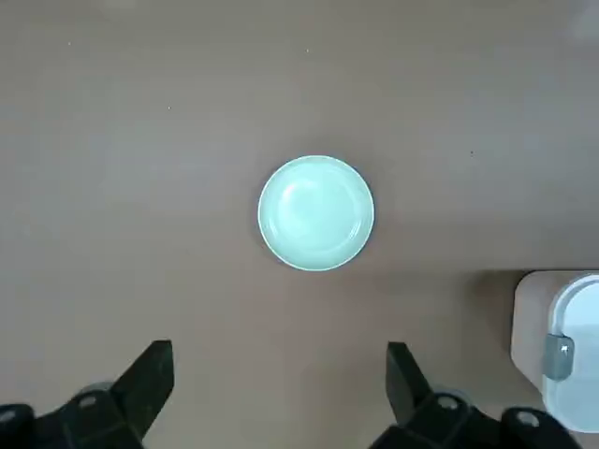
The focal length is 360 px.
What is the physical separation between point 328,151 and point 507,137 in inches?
12.45

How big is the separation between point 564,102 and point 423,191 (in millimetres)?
289

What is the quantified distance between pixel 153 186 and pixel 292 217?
0.827 ft

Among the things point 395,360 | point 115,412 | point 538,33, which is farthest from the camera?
point 538,33

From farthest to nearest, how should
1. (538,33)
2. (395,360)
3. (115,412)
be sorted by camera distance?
(538,33) → (395,360) → (115,412)

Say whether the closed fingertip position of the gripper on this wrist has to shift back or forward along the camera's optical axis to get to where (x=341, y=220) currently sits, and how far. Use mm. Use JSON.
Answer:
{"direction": "forward", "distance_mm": 482}

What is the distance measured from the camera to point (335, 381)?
67.4 centimetres

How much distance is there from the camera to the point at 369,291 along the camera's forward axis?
660 mm

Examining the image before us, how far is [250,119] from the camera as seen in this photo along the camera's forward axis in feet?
2.072

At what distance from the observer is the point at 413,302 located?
2.172 ft

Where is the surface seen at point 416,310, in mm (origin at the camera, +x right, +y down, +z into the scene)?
(210, 147, 663)

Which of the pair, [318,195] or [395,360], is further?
[318,195]

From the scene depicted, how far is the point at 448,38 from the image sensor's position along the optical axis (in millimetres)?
619

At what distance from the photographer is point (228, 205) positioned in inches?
25.41

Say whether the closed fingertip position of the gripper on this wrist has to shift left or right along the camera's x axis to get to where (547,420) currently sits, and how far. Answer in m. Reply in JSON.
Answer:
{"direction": "right", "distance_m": 0.069}

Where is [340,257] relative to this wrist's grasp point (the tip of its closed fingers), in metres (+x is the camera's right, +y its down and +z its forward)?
(0.077, -0.002, 0.483)

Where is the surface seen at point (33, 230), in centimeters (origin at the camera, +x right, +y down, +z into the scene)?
(-48.3, 0.2, 64.9)

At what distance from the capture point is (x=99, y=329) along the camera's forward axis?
666 mm

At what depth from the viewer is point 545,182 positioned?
643mm

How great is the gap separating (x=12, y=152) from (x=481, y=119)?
2.717 feet

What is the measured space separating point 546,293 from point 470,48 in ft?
1.397

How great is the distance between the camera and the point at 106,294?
2.165 feet

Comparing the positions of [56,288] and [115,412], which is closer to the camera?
[115,412]

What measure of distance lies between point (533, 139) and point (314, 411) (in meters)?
0.633

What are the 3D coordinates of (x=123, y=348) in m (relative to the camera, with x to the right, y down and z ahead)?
(-0.330, 0.220, 0.669)

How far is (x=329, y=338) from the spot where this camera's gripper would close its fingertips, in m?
0.536

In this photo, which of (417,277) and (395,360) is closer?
(395,360)
